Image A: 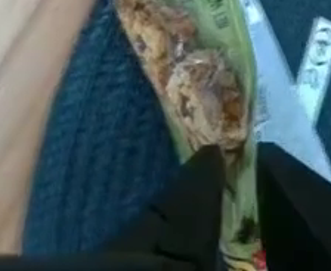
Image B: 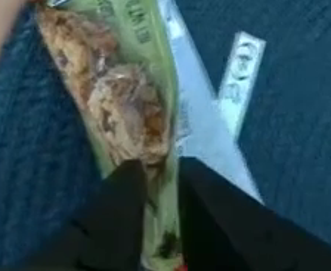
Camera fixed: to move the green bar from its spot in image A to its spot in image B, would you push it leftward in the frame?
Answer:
Yes.
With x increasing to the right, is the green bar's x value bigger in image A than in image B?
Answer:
Yes.
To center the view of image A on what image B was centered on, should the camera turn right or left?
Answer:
Right.
